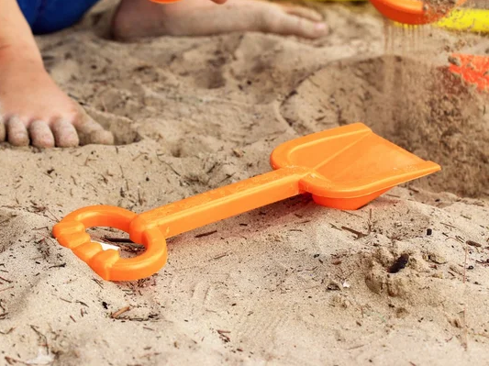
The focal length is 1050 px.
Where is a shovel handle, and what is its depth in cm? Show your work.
Location: (169, 223)
Endpoints: (73, 252), (308, 171)
Size in pixels = sqrt((308 - 73)^2 + (252 - 171)^2) = 249 px
True size ≈ 11.7 cm
Depth = focal length * true size / size in pixels = 1050 * 11.7 / 249 = 49.3 cm
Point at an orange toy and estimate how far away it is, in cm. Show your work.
Location: (295, 172)
Endpoints: (61, 244), (436, 164)
Size in pixels = sqrt((436 - 61)^2 + (244 - 164)^2) = 383 px
True size ≈ 18.9 cm
Depth = focal length * true size / size in pixels = 1050 * 18.9 / 383 = 51.8 cm
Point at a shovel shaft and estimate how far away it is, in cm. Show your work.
Location: (219, 204)
Endpoints: (129, 231), (309, 171)
Size in pixels = sqrt((309 - 129)^2 + (231 - 171)^2) = 190 px
True size ≈ 9.1 cm
Depth = focal length * true size / size in pixels = 1050 * 9.1 / 190 = 50.3 cm
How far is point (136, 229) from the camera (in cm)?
48.8
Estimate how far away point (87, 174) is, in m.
0.558
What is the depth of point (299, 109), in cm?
64.7
